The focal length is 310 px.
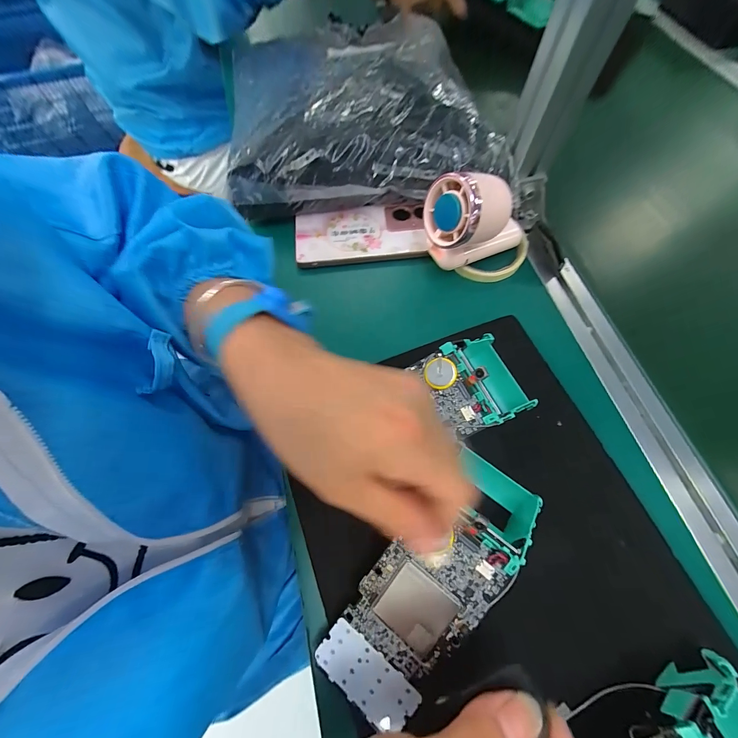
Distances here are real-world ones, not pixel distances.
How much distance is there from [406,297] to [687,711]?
0.35 metres

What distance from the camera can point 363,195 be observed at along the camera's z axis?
0.33 m

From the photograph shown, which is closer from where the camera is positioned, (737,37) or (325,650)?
(325,650)

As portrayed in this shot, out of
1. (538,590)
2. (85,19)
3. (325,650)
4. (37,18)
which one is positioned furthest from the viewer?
(37,18)

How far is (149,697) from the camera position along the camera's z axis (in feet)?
0.51

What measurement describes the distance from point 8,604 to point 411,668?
0.20 m

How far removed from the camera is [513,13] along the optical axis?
1.683 feet

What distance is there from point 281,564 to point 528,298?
0.37m

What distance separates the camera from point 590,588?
22.8 cm

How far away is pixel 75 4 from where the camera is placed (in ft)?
1.58

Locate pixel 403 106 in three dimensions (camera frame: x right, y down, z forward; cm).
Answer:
(3.5, -26.4, 31.5)

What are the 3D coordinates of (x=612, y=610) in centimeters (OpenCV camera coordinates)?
(16.9, 16.8, 21.8)

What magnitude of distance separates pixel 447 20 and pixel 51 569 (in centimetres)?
81.0

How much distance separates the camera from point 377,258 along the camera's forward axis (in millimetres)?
340

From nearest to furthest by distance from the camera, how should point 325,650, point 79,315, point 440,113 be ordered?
point 79,315
point 325,650
point 440,113

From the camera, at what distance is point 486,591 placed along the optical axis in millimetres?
189

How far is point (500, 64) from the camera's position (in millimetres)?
616

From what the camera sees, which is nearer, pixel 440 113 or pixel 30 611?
pixel 30 611

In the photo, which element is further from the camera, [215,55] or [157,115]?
[157,115]

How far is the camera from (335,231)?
35.2cm

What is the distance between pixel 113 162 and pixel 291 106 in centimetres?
19.8

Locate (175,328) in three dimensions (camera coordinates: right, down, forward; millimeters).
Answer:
(-125, -26, 202)

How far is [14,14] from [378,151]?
1930 mm
